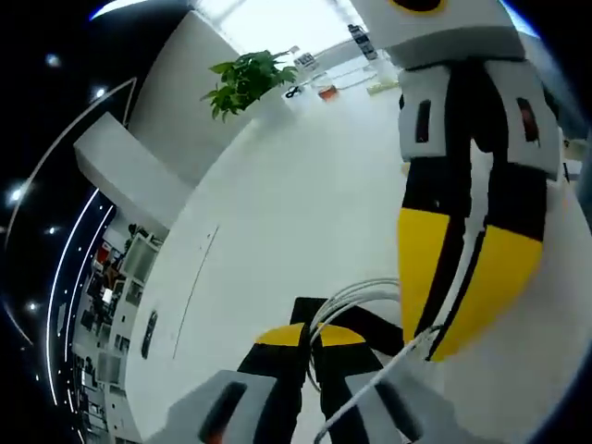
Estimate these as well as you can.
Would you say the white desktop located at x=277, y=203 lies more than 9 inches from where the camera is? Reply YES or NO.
YES
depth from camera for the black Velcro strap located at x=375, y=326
Depth: 4.5 inches.
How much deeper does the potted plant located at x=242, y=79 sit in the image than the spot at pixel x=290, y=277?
11.5 inches behind.
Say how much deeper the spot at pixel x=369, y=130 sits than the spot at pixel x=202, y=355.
3.1 inches farther.
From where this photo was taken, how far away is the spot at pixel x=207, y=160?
Somewhere near 105.1 inches.
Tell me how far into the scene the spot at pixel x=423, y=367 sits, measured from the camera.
The camera is 3.4 inches from the spot at pixel x=423, y=367.
